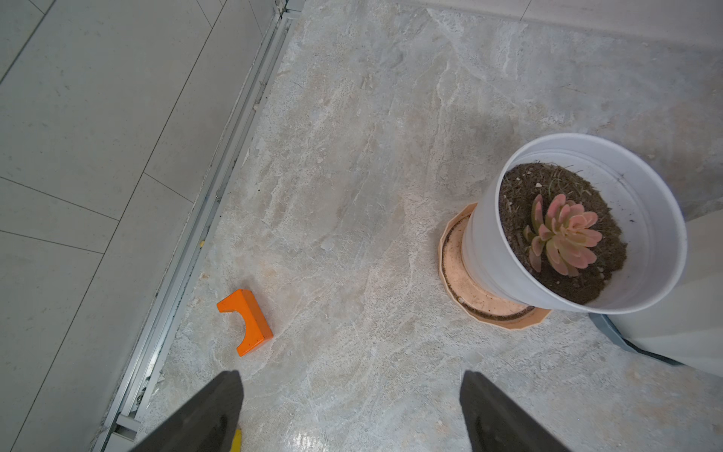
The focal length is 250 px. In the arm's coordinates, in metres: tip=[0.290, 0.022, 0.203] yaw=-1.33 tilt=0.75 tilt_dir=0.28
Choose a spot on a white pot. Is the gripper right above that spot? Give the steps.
White pot: at (633, 190)
Spot straight below the gripper: (357, 336)
Offset right in the picture ~ 0.223 m
Offset up in the picture ~ 0.111 m
Picture right, in the arm's axes = (cos(yaw), sin(yaw)) = (cos(-1.33), sin(-1.33)) = (0.238, -0.971)
Picture up, in the arm's axes = (-sin(yaw), cos(yaw)) = (0.971, 0.238)
Move = offset right * picture right + offset up * picture up = 0.223 * (0.238, -0.971) + 0.111 * (0.971, 0.238) = (0.161, -0.190) m
Target = tip + move = (0.290, 0.022) + (0.161, -0.190) = (0.451, -0.168) m
Distance to move = sqrt(0.161**2 + (-0.190)**2) = 0.249 m
Lined up (within 0.02 m)? 0.249 >= 0.02, so no
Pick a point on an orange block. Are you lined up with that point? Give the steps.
Orange block: at (239, 302)
Spot straight below the gripper: (357, 336)
Offset right in the picture ~ -0.123 m
Offset up in the picture ~ 0.034 m
Picture right, in the arm's axes = (cos(yaw), sin(yaw)) = (cos(-1.33), sin(-1.33)) = (0.238, -0.971)
Picture up, in the arm's axes = (-sin(yaw), cos(yaw)) = (0.971, 0.238)
Move = offset right * picture right + offset up * picture up = -0.123 * (0.238, -0.971) + 0.034 * (0.971, 0.238) = (0.004, 0.128) m
Target = tip + move = (0.290, 0.022) + (0.004, 0.128) = (0.294, 0.150) m
Distance to move = sqrt(0.004**2 + 0.128**2) = 0.128 m
Lined up (within 0.02 m)? 0.128 >= 0.02, so no
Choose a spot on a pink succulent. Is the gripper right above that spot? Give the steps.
Pink succulent: at (566, 237)
Spot straight below the gripper: (357, 336)
Offset right in the picture ~ 0.169 m
Offset up in the picture ~ 0.077 m
Picture right, in the arm's axes = (cos(yaw), sin(yaw)) = (cos(-1.33), sin(-1.33)) = (0.238, -0.971)
Picture up, in the arm's axes = (-sin(yaw), cos(yaw)) = (0.971, 0.238)
Move = offset right * picture right + offset up * picture up = 0.169 * (0.238, -0.971) + 0.077 * (0.971, 0.238) = (0.115, -0.146) m
Target = tip + move = (0.290, 0.022) + (0.115, -0.146) = (0.405, -0.124) m
Distance to move = sqrt(0.115**2 + (-0.146)**2) = 0.186 m
Lined up (within 0.02 m)? 0.186 >= 0.02, so no
